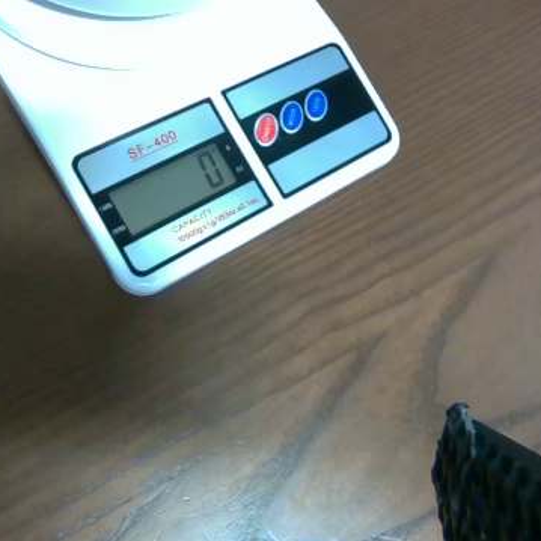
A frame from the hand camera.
Before I do anything, I need to know how wide the grey display @ x=190, y=180 is. Answer: ~1.9 cm
For the log: distance between the blue tare button @ x=317, y=103 and the grey display @ x=190, y=180? Answer: ~7.3 cm
How long is the grey display @ x=190, y=180 physically? Answer: ~5.0 cm
please estimate depth for the grey display @ x=190, y=180 Answer: ~20.5 cm
